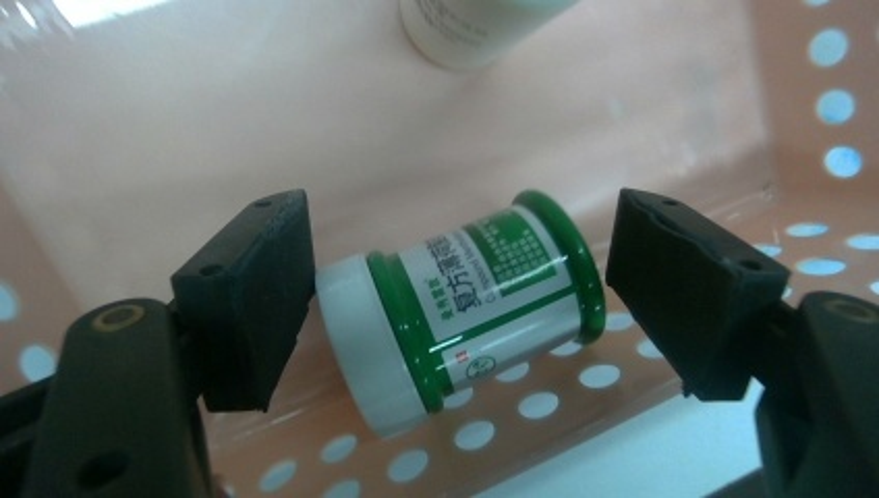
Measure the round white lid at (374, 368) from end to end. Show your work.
Real size ≈ 3.7 cm
Endpoints: (333, 264), (399, 430)
Apparent size = √((399 - 333)² + (430 - 264)²) = 179 px
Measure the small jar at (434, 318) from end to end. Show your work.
Real size ≈ 5.5 cm
Endpoints: (339, 359), (587, 253)
Apparent size = √((587 - 339)² + (359 - 253)²) = 270 px
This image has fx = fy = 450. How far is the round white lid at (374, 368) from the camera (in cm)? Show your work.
Distance from the camera = focal length · real size / apparent size = 450 · 3.7 / 179 = 9.3 cm
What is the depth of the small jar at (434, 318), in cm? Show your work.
Distance from the camera = focal length · real size / apparent size = 450 · 5.5 / 270 = 9.2 cm
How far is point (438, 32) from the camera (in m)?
0.094
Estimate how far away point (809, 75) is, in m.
0.119
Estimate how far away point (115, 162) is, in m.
0.106
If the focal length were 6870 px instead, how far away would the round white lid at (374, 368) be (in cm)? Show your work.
Distance from the camera = focal length · real size / apparent size = 6870 · 3.7 / 179 = 142.0 cm
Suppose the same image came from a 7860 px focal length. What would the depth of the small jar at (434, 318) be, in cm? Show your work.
Distance from the camera = focal length · real size / apparent size = 7860 · 5.5 / 270 = 160.1 cm
